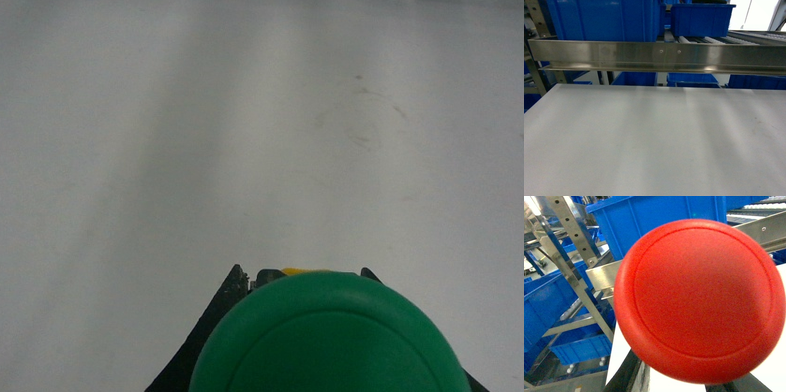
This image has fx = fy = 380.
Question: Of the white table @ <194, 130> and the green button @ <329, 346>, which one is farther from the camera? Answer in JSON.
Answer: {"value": "white table"}

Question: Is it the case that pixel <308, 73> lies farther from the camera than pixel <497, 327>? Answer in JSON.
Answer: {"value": true}

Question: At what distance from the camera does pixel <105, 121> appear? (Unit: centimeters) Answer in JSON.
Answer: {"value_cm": 32.0}

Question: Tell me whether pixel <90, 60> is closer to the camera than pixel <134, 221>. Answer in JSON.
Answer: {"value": false}

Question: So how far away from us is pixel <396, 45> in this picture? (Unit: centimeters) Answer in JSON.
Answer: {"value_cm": 39.2}

